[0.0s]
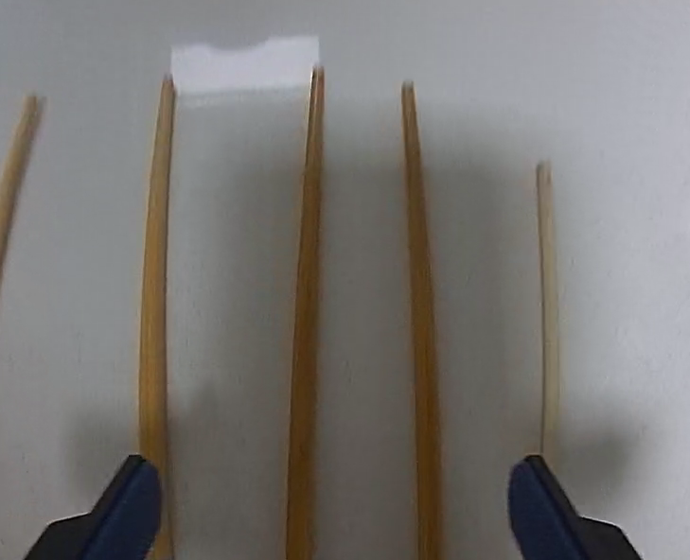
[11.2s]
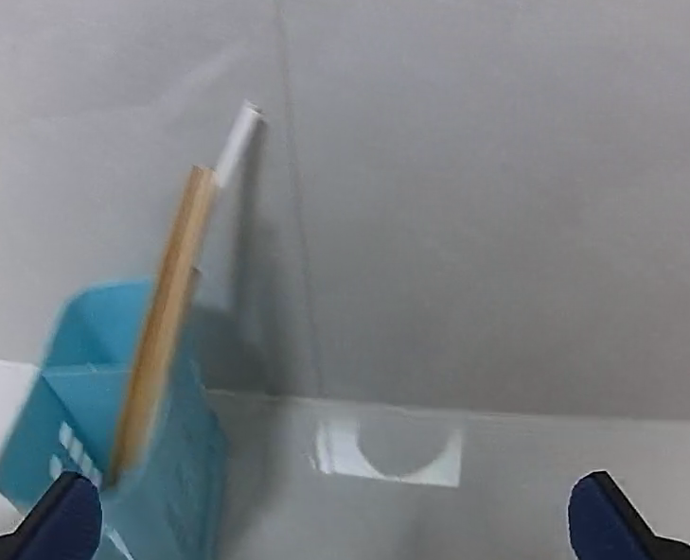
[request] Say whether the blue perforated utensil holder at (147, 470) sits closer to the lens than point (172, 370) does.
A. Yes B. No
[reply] A
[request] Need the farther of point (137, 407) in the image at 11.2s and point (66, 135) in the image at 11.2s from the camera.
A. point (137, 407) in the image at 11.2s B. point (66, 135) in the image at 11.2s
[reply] B
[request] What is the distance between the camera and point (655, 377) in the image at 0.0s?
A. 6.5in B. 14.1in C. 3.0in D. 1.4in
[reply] A
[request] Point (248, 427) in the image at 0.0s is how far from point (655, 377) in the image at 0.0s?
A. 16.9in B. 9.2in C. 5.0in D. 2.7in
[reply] C
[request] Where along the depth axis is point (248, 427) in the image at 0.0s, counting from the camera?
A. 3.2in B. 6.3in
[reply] B
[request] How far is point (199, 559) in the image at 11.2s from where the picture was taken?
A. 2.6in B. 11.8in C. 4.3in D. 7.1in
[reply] B
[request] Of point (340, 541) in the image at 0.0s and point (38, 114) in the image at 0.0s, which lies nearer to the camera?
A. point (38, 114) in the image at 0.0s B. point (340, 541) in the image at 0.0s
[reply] B
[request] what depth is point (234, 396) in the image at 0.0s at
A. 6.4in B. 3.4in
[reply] A
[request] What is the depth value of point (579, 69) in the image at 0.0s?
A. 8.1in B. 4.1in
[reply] A
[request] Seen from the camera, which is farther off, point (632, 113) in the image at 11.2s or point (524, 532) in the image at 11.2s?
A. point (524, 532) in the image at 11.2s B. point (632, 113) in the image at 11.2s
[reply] A
